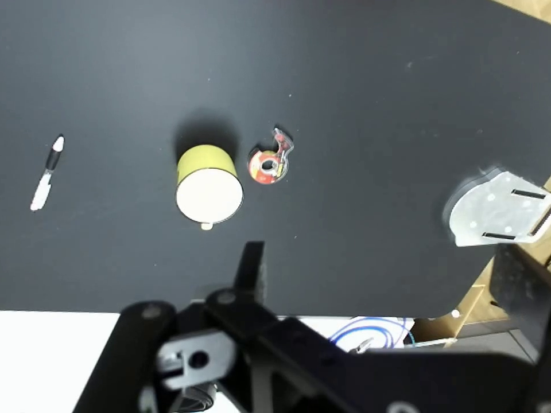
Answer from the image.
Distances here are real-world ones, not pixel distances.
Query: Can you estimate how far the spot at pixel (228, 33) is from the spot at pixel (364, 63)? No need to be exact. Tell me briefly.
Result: Straight line: 21 cm.
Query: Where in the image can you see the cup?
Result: (202, 158)
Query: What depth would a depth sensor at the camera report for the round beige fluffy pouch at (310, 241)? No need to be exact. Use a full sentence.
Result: I can't tell, because I don't see any round beige fluffy pouch.
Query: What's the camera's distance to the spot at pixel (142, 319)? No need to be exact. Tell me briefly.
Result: I'd say 10 cm.
